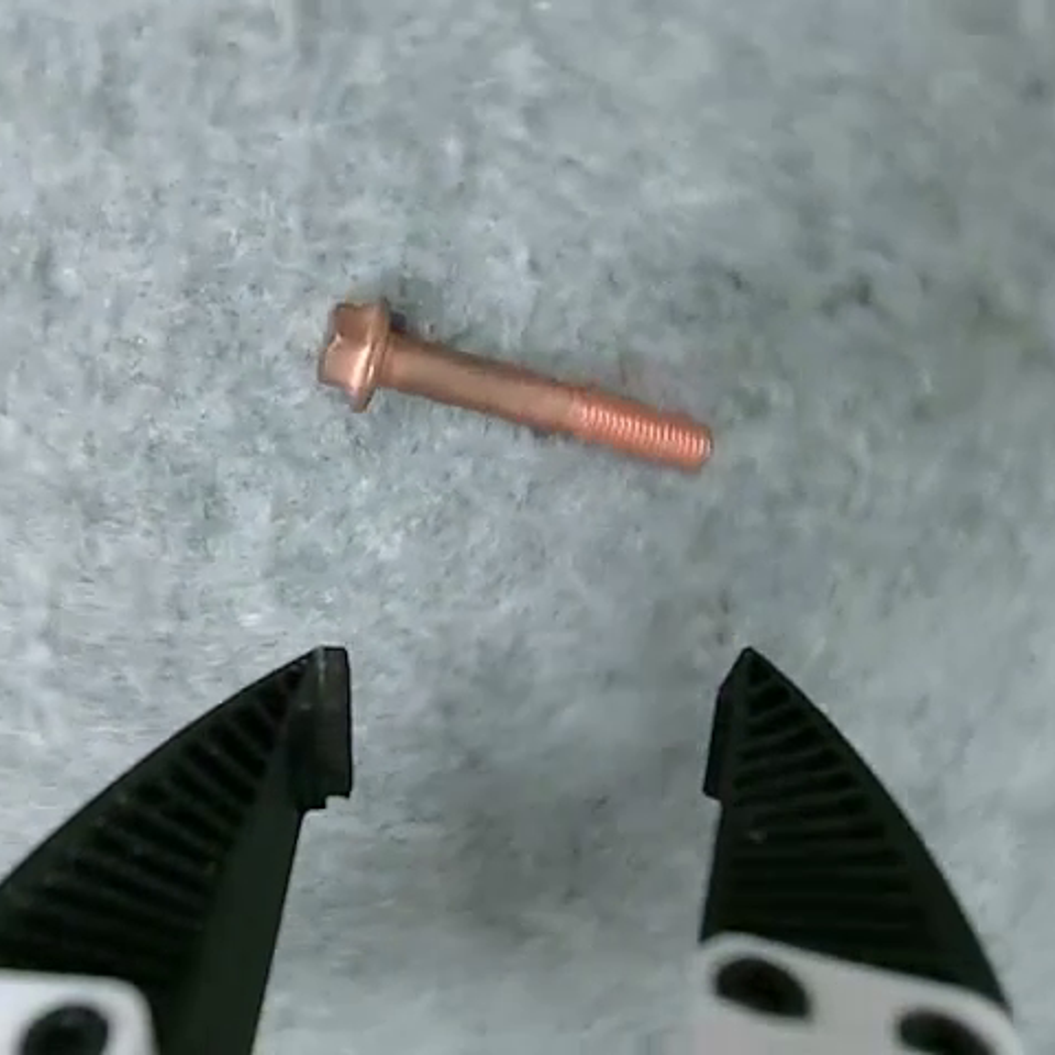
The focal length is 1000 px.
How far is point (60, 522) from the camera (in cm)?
19.5
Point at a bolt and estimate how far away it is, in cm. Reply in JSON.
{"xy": [515, 396], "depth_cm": 17.9}
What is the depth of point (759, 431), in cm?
19.4
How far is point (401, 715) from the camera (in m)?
0.21
